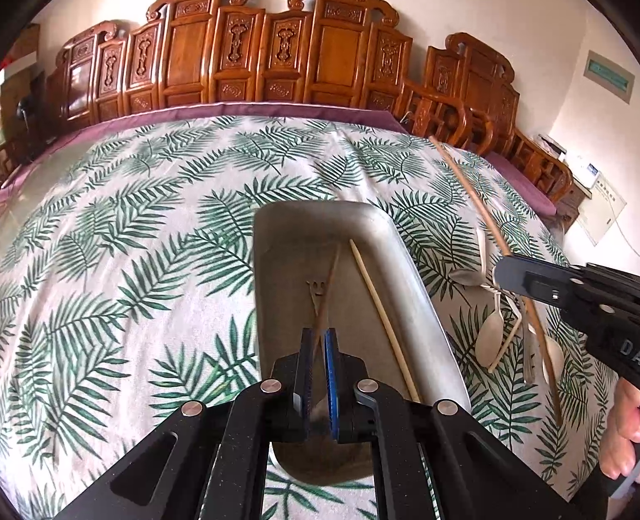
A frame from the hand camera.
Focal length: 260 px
What depth would a depth sensor at the camera report for the pale chopstick at (382, 318)? A rough figure will do. 21 cm
Estimate the distance between the camera and the grey metal tray at (407, 281). A rough figure will do. 20 cm
quick check: the brown wooden utensil at (328, 281) or pixel (425, 367) closer to cam? pixel (425, 367)
Estimate the camera's range to pixel (490, 246). A rough figure will do. 32 cm
Tell me the distance from the viewpoint to the green fern-print cloth at (124, 239). A rough figure will do. 23 cm
What's the range from the camera to pixel (158, 161)? A rough figure will do. 34 cm
Compute the depth of pixel (370, 306) in camera coordinates. A rough figure will do. 22 cm
Depth to pixel (212, 433), please. A rough figure will do. 6 cm
